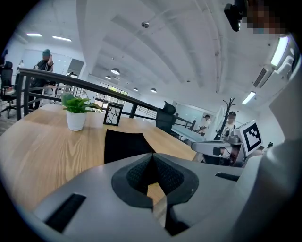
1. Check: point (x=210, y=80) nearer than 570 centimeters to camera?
Yes.
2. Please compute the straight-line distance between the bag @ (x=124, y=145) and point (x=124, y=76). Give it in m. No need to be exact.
Approximately 6.98 meters.
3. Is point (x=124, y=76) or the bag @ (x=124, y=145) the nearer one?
The bag @ (x=124, y=145).
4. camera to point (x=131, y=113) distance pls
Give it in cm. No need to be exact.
Approximately 101 centimeters.
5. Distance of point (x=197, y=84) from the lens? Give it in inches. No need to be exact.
Approximately 158 inches.
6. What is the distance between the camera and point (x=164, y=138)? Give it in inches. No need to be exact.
Approximately 25 inches.
